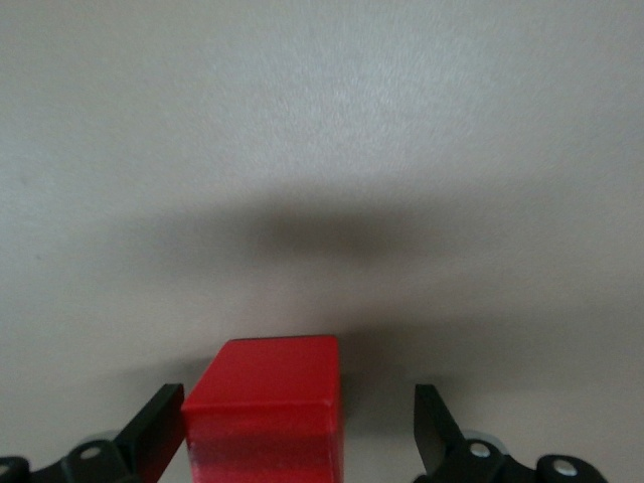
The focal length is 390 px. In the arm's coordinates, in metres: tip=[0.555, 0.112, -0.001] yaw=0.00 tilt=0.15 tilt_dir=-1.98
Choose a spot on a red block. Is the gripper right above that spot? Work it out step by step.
Red block: at (260, 412)
Going straight down, the gripper lands at: (300, 393)
Offset right in the picture ≈ -0.008 m
Offset up in the picture ≈ 0.018 m (measured in the arm's xy plane; from this camera angle, the point appears below the landing spot)
Picture right, in the arm's axes = (cos(yaw), sin(yaw)) = (cos(0.00), sin(0.00)) = (1.000, 0.000)
Picture up, in the arm's axes = (-sin(yaw), cos(yaw)) = (0.000, 1.000)
Move = offset right × picture right + offset up × picture up = -0.008 × (1.000, 0.000) + 0.018 × (0.000, 1.000) = (-0.008, 0.018) m
New position = tip + move = (0.555, 0.112) + (-0.008, 0.018) = (0.547, 0.130) m
Length of the move = √((-0.008)² + 0.018²) = 0.01970 m
Lined up (within 0.02 m)? 0.01970 < 0.02, so yes
